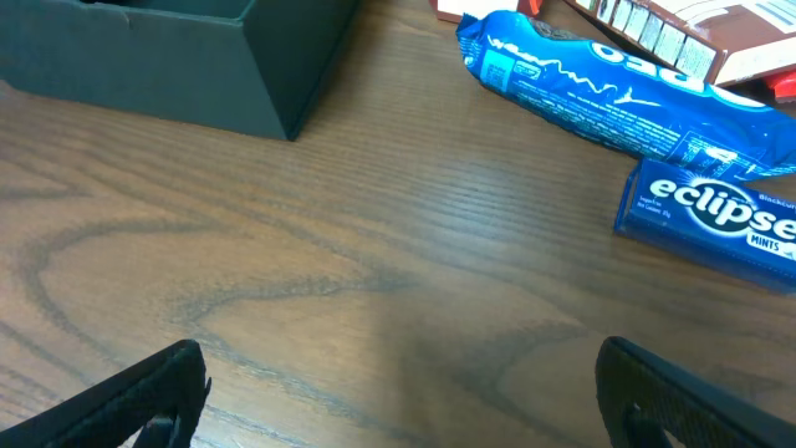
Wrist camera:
Which side is the blue Oreo pack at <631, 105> on compared to the box at <212, 62> in the image, right or left?
Answer:
right
Suppose the gripper extends 10 cm forward. Do the fingertips end up short of the point level with the box at <212, 62>?
Answer:
yep
